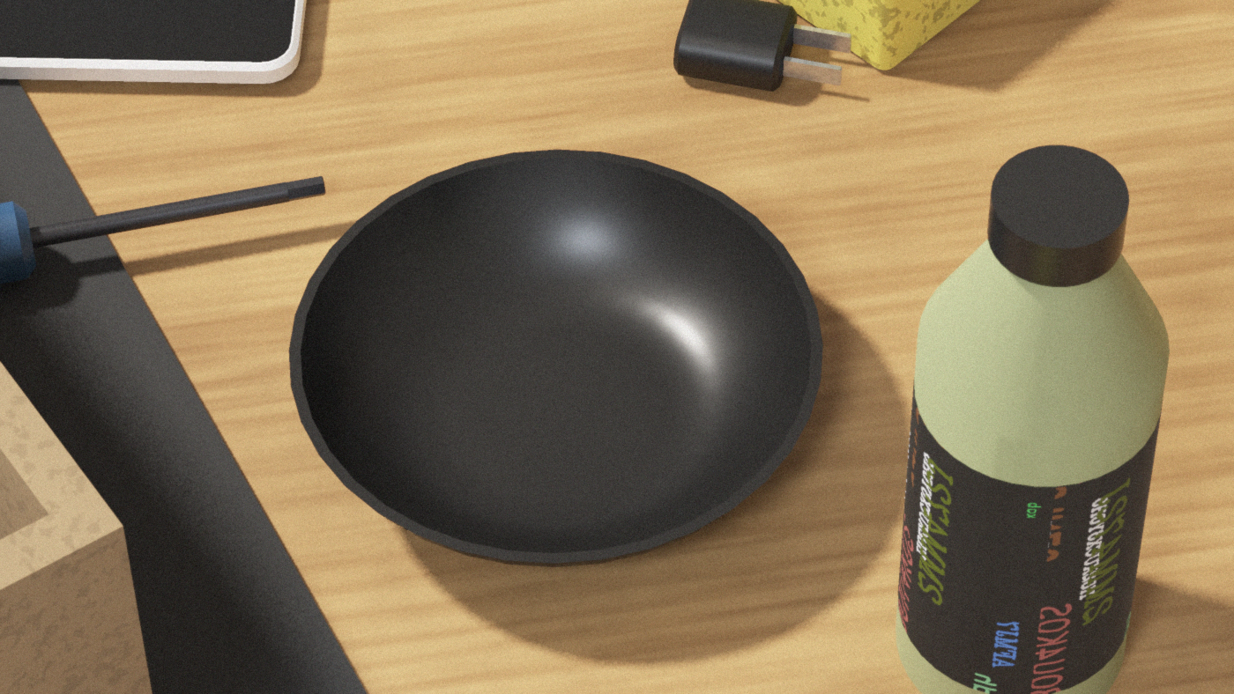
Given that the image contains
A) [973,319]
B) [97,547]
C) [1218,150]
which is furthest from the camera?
[1218,150]

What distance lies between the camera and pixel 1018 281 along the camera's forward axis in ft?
2.914

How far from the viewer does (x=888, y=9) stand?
43.70 inches

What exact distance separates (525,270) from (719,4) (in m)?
0.105

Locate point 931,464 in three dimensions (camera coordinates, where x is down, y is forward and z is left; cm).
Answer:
(2.7, 93.2, -7.2)

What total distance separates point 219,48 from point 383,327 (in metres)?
0.113

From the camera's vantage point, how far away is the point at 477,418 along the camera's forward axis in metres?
1.049

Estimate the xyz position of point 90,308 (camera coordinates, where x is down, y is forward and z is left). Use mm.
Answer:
(-10, 1076, 140)

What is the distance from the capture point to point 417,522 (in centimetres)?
100.5

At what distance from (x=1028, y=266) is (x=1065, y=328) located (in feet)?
0.065

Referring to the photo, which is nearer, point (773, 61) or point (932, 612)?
point (932, 612)

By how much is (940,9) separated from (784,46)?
46mm

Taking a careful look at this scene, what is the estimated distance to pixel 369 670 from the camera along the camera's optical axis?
3.295 ft

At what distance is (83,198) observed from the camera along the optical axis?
1.101 metres

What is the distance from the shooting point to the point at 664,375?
1058 millimetres

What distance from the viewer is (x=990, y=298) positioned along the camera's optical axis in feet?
2.936

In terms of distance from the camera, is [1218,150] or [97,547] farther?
[1218,150]
